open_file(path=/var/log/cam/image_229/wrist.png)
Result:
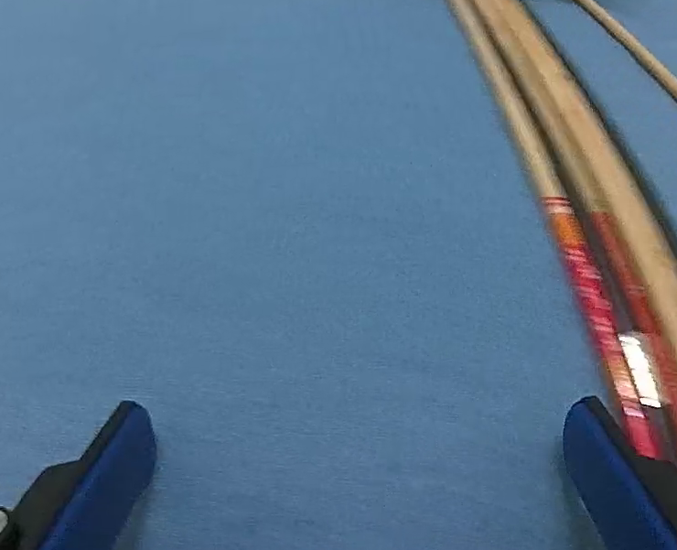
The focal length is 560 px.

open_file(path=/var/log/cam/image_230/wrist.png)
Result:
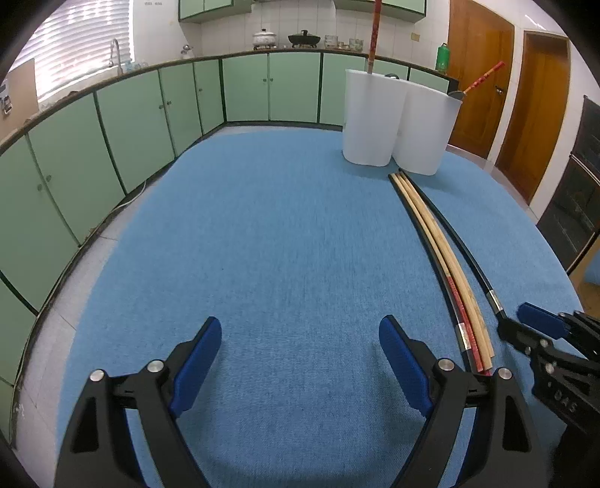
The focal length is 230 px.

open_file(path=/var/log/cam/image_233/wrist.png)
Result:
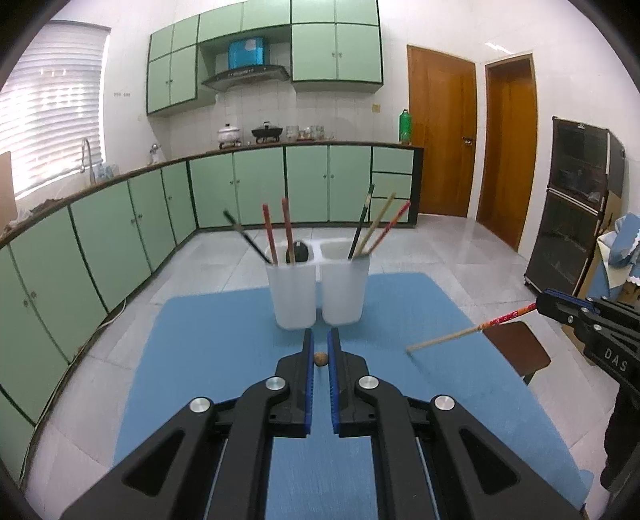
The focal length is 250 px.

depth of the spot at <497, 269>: 152.4 cm.
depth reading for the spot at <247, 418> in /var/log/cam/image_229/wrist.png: 12.4 cm.
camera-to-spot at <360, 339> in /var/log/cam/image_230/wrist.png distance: 12.7 cm.
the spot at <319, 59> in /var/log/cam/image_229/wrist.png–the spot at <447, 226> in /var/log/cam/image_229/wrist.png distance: 9.3 cm.
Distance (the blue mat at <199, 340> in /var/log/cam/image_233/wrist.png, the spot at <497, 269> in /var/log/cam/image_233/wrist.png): 195.0 cm.
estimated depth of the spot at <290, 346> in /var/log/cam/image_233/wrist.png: 35.4 cm.
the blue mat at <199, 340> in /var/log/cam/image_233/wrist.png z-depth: 35.7 cm.
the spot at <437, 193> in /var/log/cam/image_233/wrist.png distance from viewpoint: 248.3 cm.
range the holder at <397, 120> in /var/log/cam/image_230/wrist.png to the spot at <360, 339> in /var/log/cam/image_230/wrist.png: 24.5 cm.
